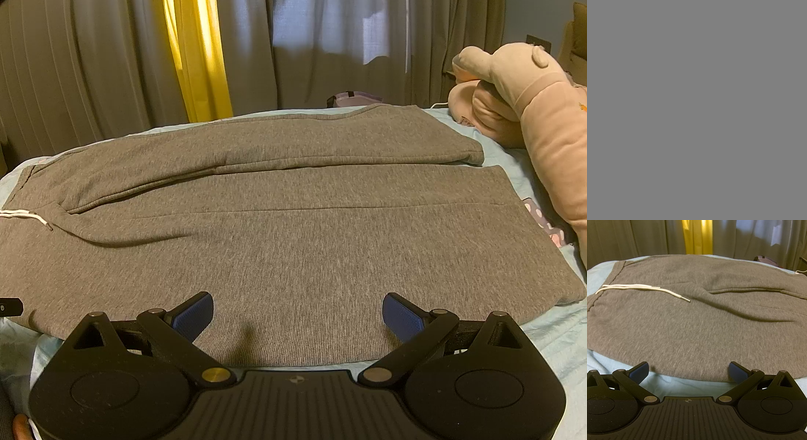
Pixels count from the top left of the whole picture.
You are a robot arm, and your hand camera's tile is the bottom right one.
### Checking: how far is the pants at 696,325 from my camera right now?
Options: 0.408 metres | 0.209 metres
0.209 metres

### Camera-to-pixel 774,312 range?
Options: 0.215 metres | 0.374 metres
0.215 metres

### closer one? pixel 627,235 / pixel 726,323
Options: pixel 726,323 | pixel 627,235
pixel 726,323

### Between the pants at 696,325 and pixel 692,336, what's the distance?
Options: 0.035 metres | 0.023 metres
0.023 metres

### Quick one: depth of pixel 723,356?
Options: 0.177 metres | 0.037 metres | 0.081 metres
0.177 metres

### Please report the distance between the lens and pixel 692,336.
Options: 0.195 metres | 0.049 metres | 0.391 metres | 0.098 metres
0.195 metres

